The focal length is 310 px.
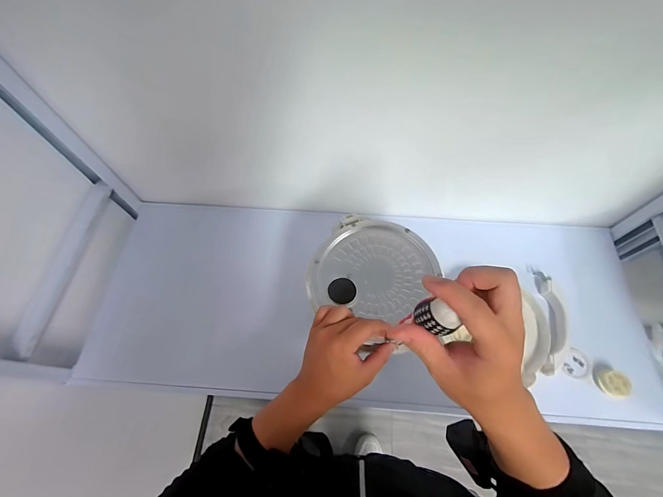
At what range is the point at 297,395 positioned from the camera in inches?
15.39

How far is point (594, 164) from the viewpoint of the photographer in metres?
0.60

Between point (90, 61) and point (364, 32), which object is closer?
point (90, 61)

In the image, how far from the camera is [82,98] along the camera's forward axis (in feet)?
1.80

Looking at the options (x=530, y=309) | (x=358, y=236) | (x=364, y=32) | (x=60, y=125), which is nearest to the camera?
(x=358, y=236)

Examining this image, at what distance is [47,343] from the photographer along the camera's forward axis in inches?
24.66

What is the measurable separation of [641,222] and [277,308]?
0.80 metres

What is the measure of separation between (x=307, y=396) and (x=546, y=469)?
24.7 centimetres

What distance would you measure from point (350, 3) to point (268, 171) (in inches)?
16.12

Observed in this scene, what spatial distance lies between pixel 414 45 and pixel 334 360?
2.303 ft

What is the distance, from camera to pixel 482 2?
0.63m

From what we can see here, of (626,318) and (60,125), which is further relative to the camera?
(626,318)

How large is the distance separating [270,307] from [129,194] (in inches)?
16.19

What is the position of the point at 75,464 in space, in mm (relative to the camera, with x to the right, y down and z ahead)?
(-492, 417, 612)

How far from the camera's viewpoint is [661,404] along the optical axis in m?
0.54

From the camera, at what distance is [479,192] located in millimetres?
741

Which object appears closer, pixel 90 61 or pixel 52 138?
pixel 90 61

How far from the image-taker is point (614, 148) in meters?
0.57

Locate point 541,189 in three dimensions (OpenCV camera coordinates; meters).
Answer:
(0.459, -0.127, 0.675)

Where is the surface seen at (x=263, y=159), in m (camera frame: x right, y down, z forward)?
(-0.171, -0.223, 0.797)

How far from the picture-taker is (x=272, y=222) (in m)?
0.70

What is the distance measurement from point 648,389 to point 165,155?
106.3 centimetres

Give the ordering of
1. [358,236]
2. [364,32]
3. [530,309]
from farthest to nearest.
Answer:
[364,32] > [530,309] > [358,236]
